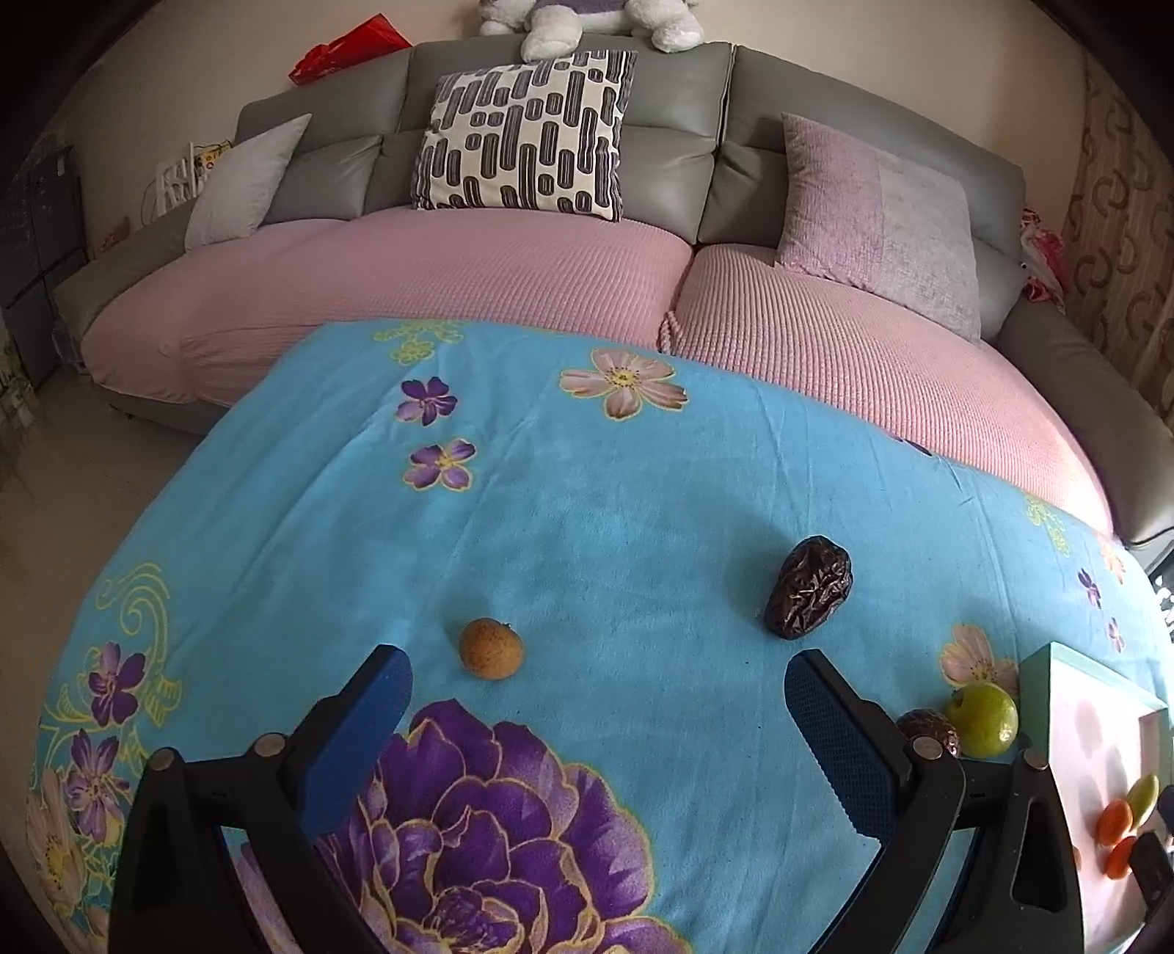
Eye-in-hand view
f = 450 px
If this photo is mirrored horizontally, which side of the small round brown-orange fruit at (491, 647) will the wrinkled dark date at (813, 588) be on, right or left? Left
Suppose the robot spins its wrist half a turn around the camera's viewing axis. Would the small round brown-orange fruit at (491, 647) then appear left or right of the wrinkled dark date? Right
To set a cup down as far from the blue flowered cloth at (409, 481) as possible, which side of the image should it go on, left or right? Right
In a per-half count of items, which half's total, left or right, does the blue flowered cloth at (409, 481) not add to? Right
